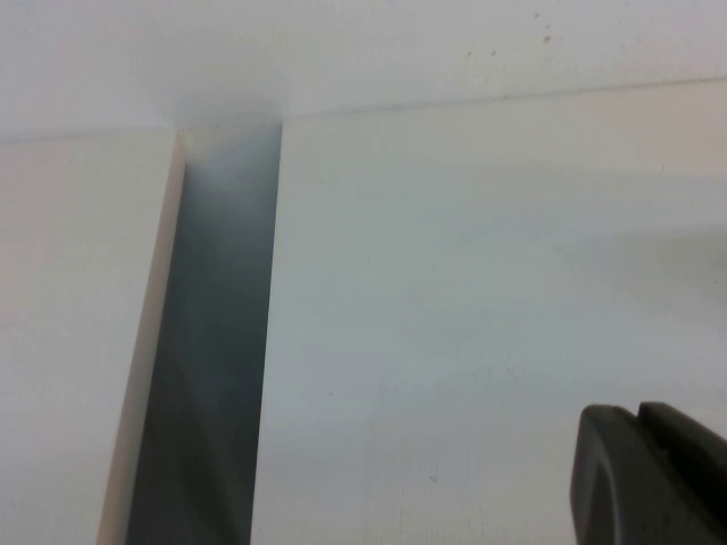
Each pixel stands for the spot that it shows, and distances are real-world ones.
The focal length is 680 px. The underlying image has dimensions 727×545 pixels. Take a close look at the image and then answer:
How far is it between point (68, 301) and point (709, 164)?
44.1 cm

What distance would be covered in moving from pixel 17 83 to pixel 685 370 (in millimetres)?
545

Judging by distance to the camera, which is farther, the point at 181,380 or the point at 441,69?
the point at 181,380

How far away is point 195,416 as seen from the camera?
2.737 feet

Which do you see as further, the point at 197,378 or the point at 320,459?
the point at 197,378

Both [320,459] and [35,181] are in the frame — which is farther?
[35,181]

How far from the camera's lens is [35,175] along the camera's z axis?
0.559 m

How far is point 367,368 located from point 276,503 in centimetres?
8.8

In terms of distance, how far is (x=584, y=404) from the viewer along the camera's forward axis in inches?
13.04

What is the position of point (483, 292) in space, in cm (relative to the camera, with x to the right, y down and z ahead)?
(7.2, 0.6, 40.0)

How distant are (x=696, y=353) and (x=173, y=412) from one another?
0.630m

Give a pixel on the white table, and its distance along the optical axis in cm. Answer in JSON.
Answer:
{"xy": [477, 285], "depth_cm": 40.6}

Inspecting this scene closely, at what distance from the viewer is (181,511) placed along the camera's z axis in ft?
2.517

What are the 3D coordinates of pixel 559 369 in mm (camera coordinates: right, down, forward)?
(101, 45, 349)

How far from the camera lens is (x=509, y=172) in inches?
19.73

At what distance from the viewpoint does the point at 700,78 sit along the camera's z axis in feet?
1.925

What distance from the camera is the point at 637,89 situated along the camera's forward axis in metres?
0.586

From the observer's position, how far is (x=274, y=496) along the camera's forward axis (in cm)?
30.2
